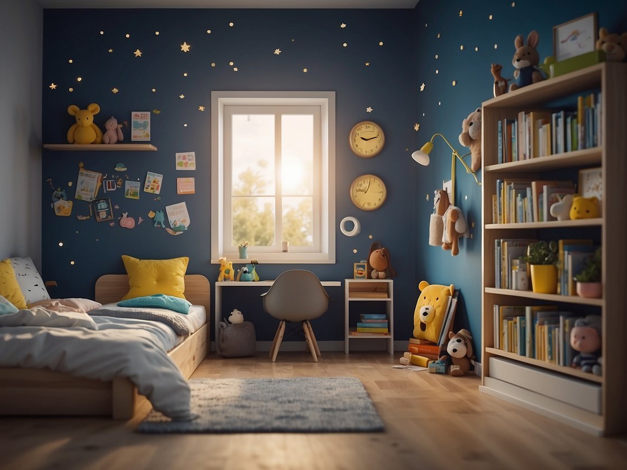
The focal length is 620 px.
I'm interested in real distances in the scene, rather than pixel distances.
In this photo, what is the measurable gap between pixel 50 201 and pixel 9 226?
622mm

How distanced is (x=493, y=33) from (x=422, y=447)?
2.53 meters

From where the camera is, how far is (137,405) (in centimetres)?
292

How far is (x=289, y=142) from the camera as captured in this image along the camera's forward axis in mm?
5302

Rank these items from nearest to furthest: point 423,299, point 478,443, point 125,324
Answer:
point 478,443 → point 125,324 → point 423,299

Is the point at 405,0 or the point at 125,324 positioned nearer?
the point at 125,324

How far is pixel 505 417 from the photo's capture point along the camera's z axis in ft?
9.59

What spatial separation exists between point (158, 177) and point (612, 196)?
3464 mm

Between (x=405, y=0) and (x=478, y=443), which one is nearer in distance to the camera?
(x=478, y=443)

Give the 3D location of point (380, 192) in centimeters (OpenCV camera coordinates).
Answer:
(55, -35, 510)

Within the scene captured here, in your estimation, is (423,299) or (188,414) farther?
(423,299)

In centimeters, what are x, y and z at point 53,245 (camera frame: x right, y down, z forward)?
(-209, 8, 499)

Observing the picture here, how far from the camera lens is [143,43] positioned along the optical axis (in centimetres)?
504

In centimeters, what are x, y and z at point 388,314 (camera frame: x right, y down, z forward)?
(59, 63, 492)

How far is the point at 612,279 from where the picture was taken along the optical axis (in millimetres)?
2639

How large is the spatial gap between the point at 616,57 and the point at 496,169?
860 mm

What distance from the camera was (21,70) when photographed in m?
4.59

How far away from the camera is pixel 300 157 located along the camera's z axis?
5.31 meters

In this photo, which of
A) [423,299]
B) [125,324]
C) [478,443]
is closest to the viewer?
[478,443]

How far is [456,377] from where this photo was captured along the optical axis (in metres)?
3.91

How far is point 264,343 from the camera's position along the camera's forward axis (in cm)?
501

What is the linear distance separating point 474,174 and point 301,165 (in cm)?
175

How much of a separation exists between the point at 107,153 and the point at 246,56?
138cm
